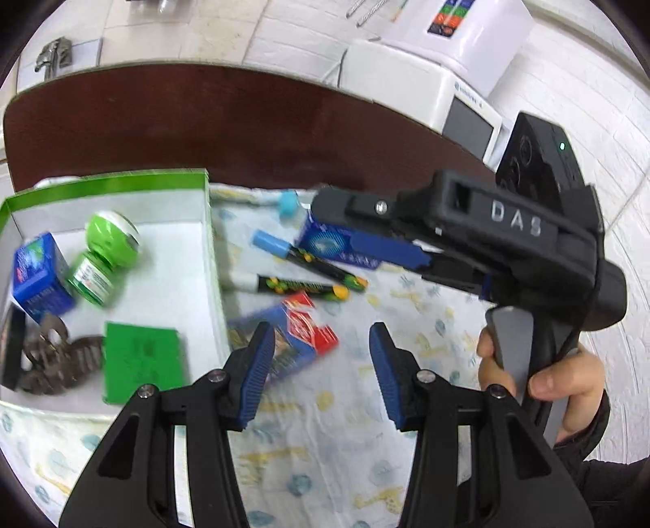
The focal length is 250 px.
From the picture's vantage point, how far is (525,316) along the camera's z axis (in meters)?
0.095

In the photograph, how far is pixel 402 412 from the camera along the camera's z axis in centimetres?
6.8

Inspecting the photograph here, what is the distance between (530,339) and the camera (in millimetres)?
93

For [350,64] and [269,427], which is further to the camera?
[350,64]

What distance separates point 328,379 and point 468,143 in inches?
18.00

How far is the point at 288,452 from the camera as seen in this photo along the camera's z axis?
14.9 cm

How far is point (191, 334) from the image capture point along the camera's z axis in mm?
178

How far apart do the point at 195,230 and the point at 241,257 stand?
0.203 ft

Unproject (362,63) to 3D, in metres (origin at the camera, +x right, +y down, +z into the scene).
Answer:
(0.096, -0.533, 0.493)

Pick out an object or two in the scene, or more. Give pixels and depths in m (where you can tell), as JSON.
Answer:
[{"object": "white appliance", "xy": [447, 81], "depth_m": 0.297}, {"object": "card pack", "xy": [290, 341], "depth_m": 0.198}, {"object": "dark brown table", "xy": [202, 122], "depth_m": 0.199}, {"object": "blue mint box", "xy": [36, 271]}, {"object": "green packet", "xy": [139, 366], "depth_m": 0.119}, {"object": "green-rimmed white box", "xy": [206, 226]}]

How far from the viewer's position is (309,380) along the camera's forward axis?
196mm

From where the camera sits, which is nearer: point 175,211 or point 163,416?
point 163,416

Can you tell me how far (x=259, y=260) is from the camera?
254 millimetres

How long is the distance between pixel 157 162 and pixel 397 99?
445 millimetres

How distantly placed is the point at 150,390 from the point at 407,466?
0.732ft

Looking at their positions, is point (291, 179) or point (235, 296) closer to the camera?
point (235, 296)

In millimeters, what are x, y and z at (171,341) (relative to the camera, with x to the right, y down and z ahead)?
(-109, 53, 144)

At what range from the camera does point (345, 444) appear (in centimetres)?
16.8
